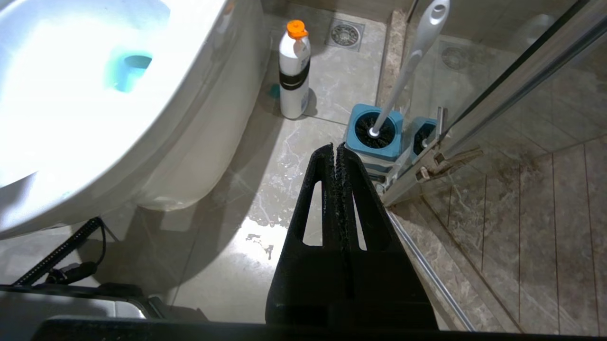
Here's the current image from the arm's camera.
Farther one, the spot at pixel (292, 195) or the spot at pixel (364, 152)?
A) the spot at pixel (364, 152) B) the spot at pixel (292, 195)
B
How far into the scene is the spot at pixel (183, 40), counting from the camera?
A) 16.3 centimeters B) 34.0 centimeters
B
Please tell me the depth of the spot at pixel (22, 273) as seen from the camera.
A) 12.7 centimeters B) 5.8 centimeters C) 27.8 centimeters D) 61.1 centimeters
D
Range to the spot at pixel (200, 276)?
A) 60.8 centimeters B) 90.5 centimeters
A
